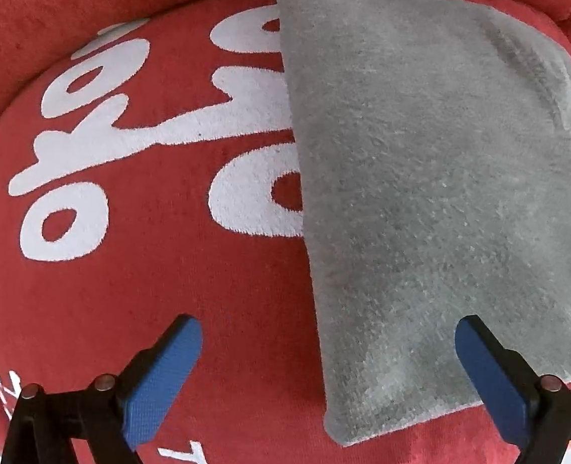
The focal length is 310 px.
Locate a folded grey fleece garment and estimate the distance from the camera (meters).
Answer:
[446, 197], 0.114 meters

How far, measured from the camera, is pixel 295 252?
174 millimetres

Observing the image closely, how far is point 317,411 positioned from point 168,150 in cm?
19.0

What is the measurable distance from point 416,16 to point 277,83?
0.336 ft

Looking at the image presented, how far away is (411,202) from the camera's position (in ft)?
0.376

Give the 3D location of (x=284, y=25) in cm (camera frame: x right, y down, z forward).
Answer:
(-0.4, -11.4, 14.5)

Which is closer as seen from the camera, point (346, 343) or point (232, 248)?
point (346, 343)

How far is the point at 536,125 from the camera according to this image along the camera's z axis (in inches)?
4.74

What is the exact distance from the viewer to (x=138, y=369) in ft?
0.256

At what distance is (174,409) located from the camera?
0.545 ft

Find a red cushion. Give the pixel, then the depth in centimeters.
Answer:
(135, 297), 18.2 centimeters

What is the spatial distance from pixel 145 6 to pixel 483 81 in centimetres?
27.0

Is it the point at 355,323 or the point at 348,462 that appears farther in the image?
the point at 348,462

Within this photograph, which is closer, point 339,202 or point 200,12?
point 339,202

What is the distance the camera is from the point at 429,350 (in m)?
0.118

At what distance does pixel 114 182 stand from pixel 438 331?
22.1cm

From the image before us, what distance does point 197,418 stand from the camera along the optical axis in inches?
6.46

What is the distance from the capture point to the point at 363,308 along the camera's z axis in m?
0.118

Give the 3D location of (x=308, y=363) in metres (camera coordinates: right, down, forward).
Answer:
(0.011, 0.075, 0.165)
